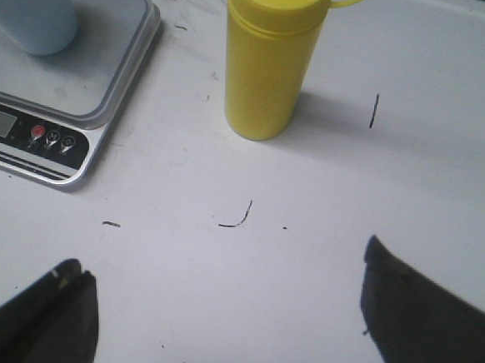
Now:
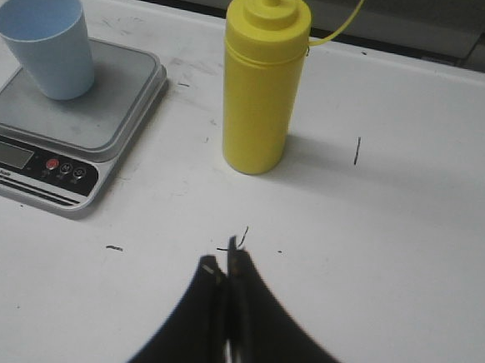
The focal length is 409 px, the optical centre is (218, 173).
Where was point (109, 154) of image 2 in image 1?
[100, 120]
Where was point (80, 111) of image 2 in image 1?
[63, 70]
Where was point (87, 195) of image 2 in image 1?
[78, 168]
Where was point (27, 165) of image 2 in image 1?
[10, 133]
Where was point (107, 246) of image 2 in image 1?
[103, 222]
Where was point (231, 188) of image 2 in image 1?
[234, 156]
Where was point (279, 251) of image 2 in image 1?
[284, 228]
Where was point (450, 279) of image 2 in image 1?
[463, 257]
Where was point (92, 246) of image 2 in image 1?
[87, 221]
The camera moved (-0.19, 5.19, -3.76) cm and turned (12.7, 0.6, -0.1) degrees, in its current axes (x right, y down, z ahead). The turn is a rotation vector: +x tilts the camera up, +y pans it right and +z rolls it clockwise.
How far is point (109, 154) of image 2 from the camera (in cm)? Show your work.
Same point in image 1: (100, 120)
Lens distortion: small
Without the rotation = (100, 120) rotated by (-12.7, -0.6, 0.1) degrees = (96, 211)
Disparity in y = 211 - 154 = 57 px
Pixels from centre = 211 - 173 = 38 px
Depth = (focal length × move down - pixels from centre × move ahead) / disparity = (409 × 5.19 - 38 × (-3.76)) / 57 = (2122.71 - (-142.88)) / 57 = 2265.59 / 57 = 39.7 cm
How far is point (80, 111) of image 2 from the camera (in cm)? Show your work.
Same point in image 1: (63, 70)
Lens distortion: small
Without the rotation = (63, 70) rotated by (-12.7, -0.6, 0.1) degrees = (63, 162)
Disparity in y = 162 - 111 = 51 px
Pixels from centre = 162 - 173 = -11 px
Depth = (focal length × move down - pixels from centre × move ahead) / disparity = (409 × 5.19 - (-11) × (-3.76)) / 51 = (2122.71 - 41.36) / 51 = 2081.35 / 51 = 40.8 cm
